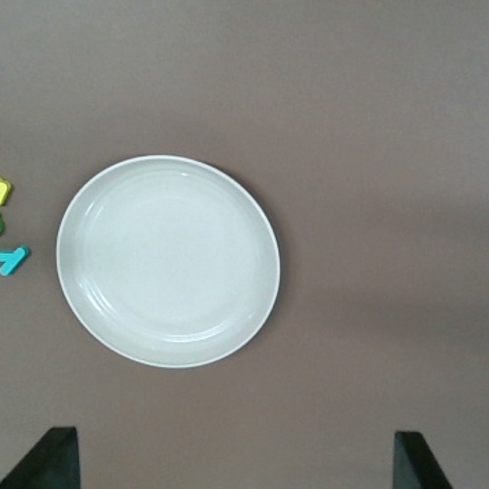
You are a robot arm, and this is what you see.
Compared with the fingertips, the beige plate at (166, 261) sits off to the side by 87 millimetres to the left.
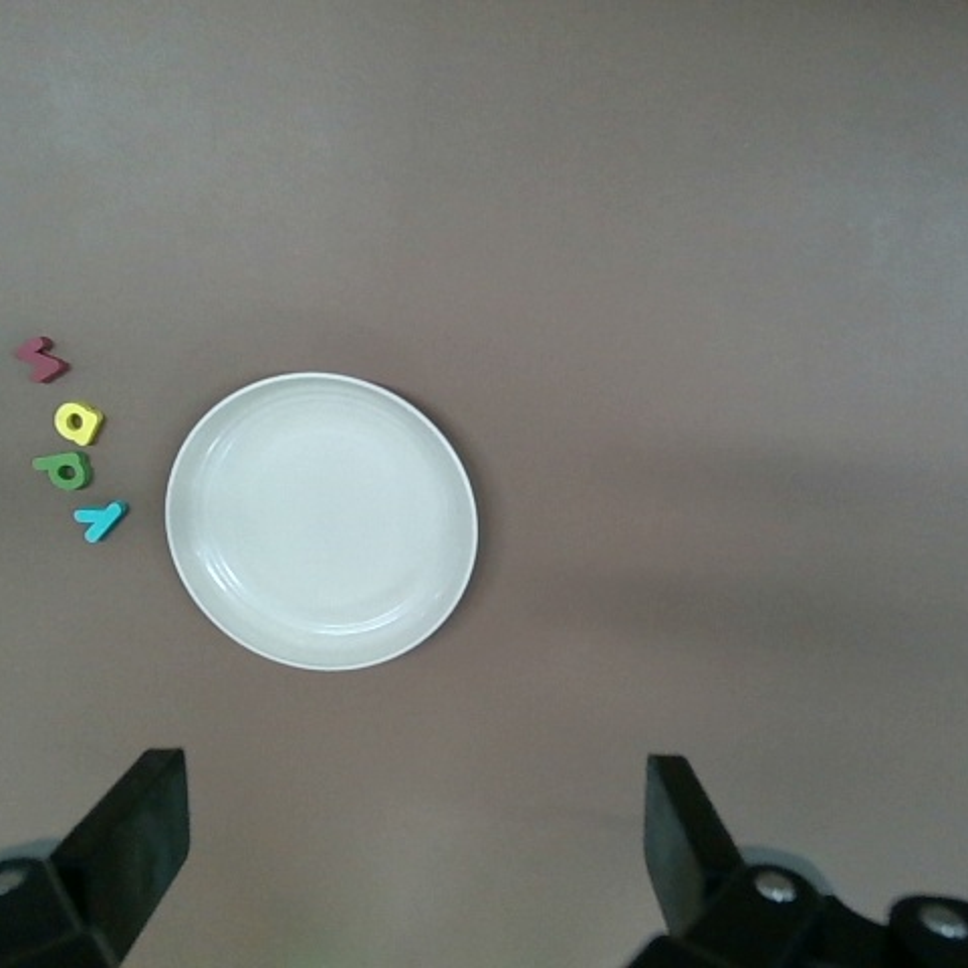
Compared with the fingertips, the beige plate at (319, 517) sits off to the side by 88 millimetres to the left.
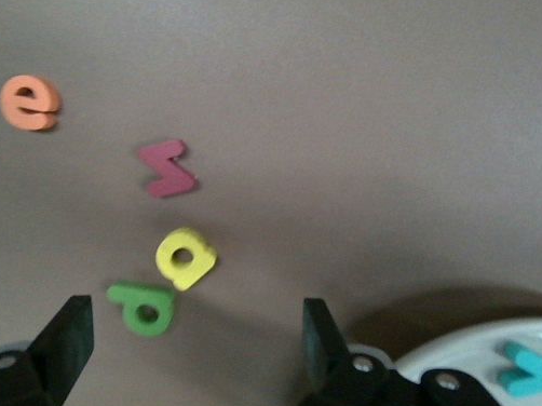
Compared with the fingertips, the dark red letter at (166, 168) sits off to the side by 18 millimetres to the left.
